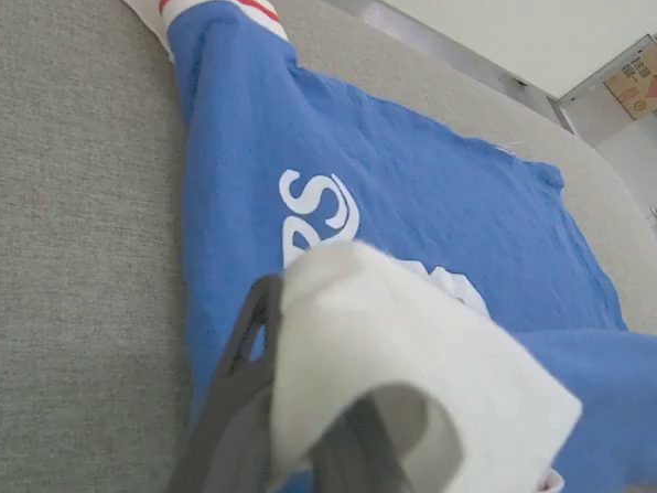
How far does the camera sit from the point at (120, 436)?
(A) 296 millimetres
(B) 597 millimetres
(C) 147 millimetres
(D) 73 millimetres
C

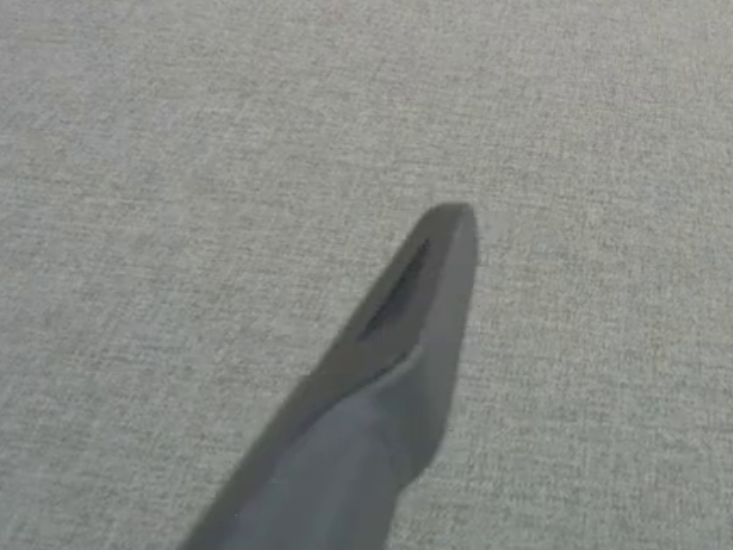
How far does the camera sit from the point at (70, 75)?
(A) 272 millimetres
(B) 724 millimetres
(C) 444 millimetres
A

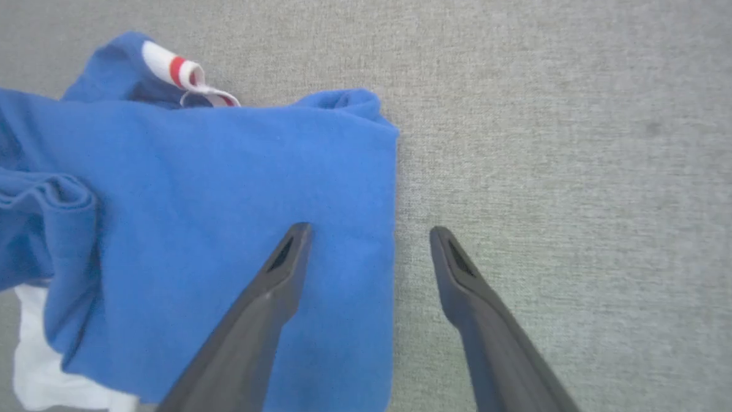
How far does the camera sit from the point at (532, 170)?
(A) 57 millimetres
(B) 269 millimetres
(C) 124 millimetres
C

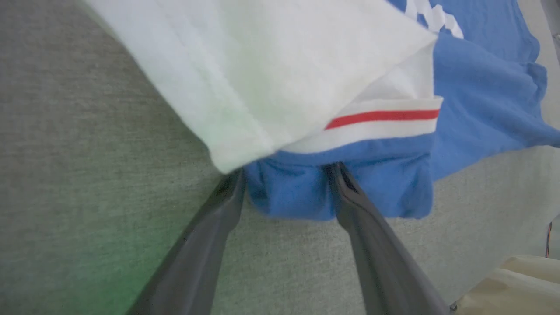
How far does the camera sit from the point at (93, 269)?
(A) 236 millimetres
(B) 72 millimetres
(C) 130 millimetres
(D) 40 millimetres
B

